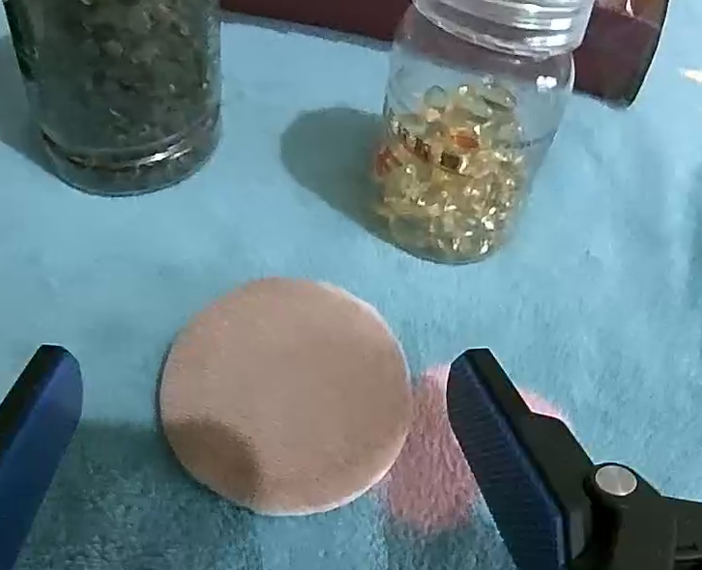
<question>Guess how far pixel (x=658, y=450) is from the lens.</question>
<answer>0.130 metres</answer>
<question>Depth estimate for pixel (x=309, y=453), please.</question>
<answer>0.118 metres</answer>
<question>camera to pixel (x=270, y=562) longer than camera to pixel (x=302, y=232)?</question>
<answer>no</answer>
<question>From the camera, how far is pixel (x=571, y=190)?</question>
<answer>0.180 metres</answer>
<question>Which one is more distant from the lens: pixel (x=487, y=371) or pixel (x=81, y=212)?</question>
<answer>pixel (x=81, y=212)</answer>
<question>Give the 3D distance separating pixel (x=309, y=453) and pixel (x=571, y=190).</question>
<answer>0.118 metres</answer>
